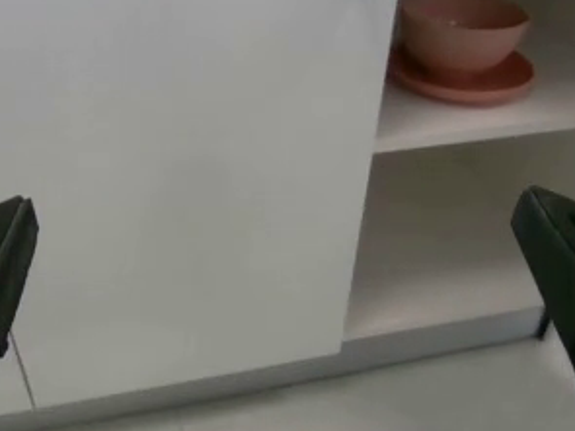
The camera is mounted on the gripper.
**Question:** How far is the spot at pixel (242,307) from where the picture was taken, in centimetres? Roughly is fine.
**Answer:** 70cm

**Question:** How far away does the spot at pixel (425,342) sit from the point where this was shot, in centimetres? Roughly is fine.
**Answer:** 93cm

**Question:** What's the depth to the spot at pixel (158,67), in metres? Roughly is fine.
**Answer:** 0.52m

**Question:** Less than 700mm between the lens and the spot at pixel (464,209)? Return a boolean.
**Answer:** false

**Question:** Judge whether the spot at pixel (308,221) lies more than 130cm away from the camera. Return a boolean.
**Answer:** false

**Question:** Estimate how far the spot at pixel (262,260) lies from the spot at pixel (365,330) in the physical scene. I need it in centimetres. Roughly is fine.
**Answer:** 23cm

